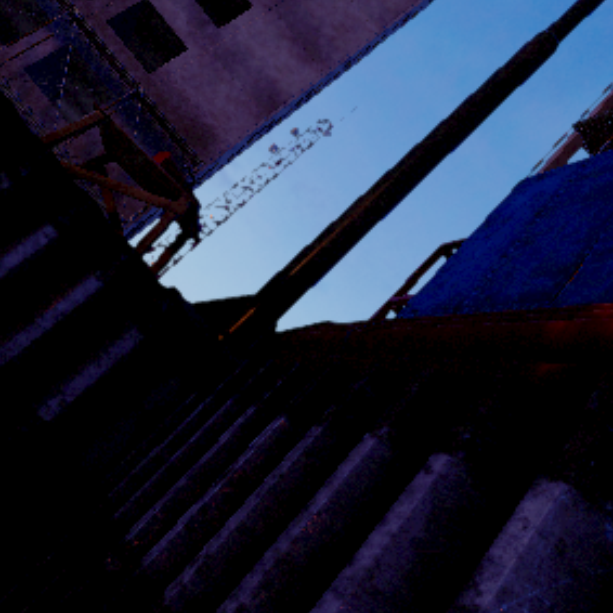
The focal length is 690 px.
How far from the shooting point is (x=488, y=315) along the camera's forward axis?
3567mm

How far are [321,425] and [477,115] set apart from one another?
5504 millimetres

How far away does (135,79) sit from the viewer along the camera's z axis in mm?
29120

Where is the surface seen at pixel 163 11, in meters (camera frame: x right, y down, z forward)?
(-6.45, -13.28, 29.61)

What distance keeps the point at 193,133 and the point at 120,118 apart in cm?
312

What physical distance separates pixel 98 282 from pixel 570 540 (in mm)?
4366

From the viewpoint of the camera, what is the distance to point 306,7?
32.1m

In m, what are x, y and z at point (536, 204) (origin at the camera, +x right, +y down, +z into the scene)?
(7.93, -3.58, 23.14)

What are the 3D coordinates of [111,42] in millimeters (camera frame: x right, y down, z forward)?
(-8394, -11461, 28808)

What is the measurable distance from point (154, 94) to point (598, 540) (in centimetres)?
3031

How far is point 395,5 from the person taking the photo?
111 ft

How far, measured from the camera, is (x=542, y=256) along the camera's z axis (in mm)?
19364

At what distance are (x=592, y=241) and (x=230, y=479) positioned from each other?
1651 cm

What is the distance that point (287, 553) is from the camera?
2.54m

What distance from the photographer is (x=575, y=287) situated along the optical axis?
15.5 metres

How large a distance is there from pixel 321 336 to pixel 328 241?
226 cm

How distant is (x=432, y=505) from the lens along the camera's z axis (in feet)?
7.08

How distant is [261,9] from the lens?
3126cm
